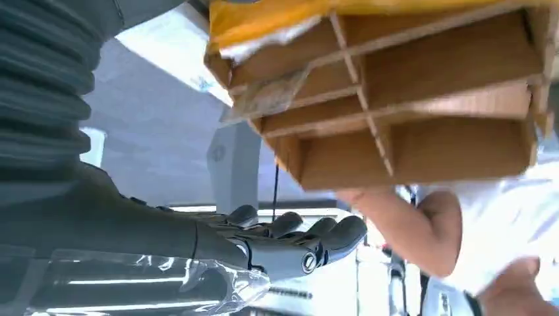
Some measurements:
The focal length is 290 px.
Q: Depth reading at the spot at (165,60)?
A: About 276 millimeters
Q: If you stretched a string from the spot at (388,58) straight to the card at (267,97), how long would it be?
A: About 102 millimeters
Q: Judging by depth only, is the card at (267,97) nearer to the viewer than the spot at (258,72)?
A: Yes
Q: Camera-to-spot at (341,208) range?
A: About 5845 millimeters
Q: Which is the more faraway one, the spot at (449,298) or the spot at (491,82)?
A: The spot at (449,298)
Q: What's the distance from my viewpoint to the spot at (326,275)?
A: About 5359 millimeters
